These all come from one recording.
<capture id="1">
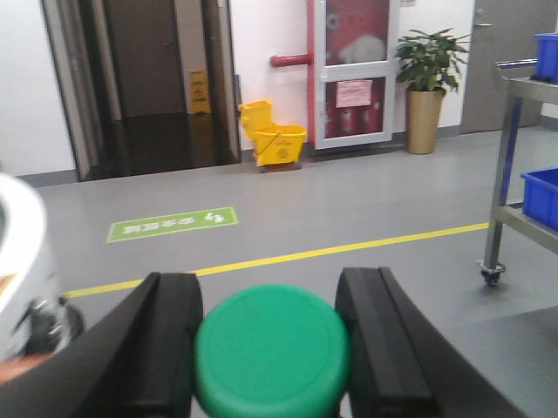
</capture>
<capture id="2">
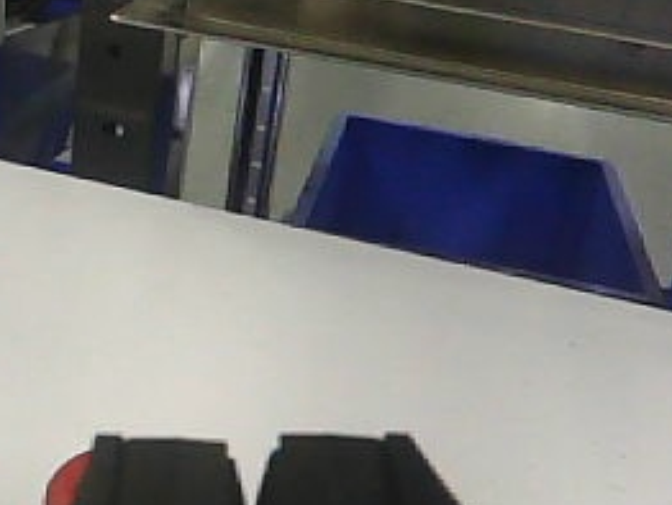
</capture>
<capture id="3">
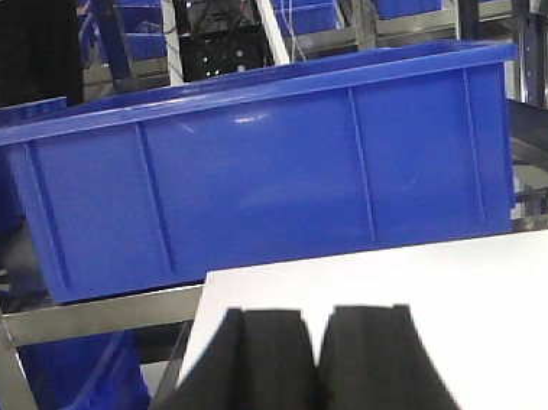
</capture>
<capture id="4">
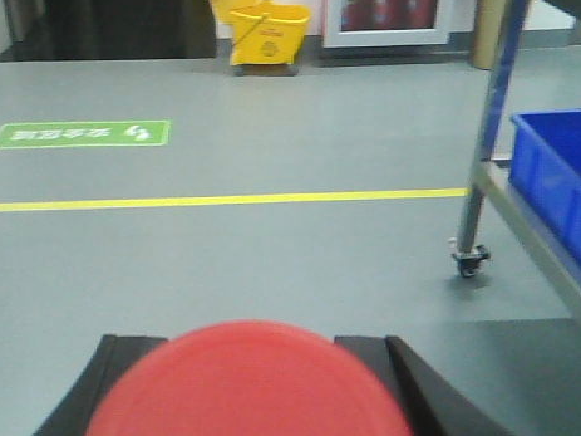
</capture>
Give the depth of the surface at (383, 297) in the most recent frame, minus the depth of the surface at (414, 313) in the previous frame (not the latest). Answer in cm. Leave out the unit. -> 129
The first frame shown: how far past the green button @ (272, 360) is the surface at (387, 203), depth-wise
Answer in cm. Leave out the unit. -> 267
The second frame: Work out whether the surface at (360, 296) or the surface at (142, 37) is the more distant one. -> surface at (142, 37)
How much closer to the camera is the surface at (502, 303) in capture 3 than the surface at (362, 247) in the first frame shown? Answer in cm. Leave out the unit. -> 177
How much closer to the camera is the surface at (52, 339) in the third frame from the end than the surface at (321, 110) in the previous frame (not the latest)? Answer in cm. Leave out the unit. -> 14
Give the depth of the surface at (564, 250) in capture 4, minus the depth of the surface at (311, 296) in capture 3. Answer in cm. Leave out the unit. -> 78
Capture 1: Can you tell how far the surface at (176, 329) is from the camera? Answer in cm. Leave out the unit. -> 9
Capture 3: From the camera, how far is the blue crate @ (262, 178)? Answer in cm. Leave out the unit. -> 62
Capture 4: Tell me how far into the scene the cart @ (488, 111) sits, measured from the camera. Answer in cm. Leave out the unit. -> 156
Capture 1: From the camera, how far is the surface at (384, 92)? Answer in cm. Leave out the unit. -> 357
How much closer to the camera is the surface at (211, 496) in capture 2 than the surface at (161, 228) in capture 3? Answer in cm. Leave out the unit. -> 53
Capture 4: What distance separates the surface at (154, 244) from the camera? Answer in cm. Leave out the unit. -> 196
